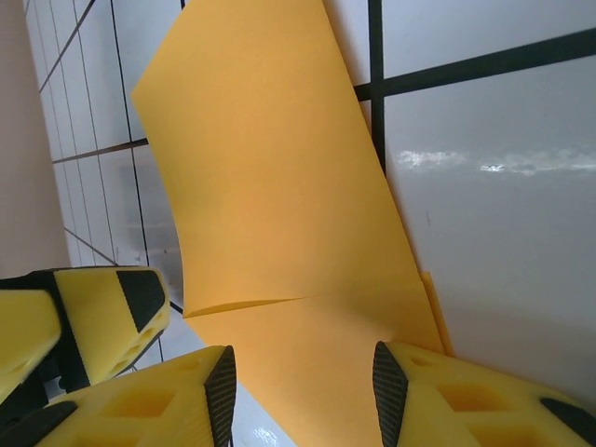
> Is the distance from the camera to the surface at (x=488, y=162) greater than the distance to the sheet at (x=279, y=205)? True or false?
False.
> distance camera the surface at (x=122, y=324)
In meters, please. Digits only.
0.163
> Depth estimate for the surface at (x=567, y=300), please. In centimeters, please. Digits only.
6.4
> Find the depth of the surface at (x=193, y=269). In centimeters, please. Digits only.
16.0
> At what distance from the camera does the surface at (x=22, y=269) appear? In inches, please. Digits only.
22.7
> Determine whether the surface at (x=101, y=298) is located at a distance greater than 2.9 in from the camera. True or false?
True.
